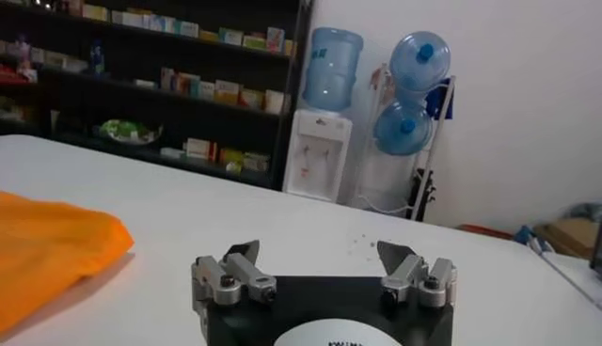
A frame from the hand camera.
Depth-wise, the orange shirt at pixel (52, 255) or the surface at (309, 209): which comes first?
orange shirt at pixel (52, 255)
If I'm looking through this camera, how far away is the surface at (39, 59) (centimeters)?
190.9
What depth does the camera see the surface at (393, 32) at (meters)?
1.700
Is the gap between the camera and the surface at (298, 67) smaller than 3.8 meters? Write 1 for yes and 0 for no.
1
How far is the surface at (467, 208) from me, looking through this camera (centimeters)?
190.7
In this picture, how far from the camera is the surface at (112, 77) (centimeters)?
187.6
